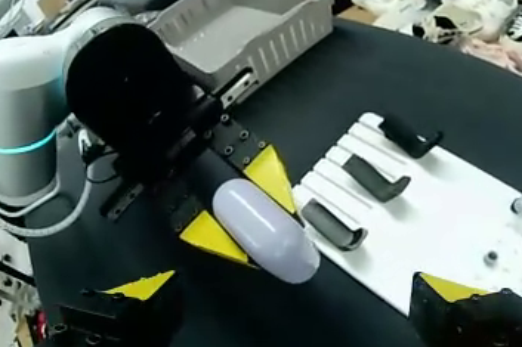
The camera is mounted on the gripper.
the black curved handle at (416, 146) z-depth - 292 mm
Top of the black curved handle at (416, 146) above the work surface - 35 mm
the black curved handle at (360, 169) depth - 288 mm
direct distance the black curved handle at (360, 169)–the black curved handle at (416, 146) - 62 mm
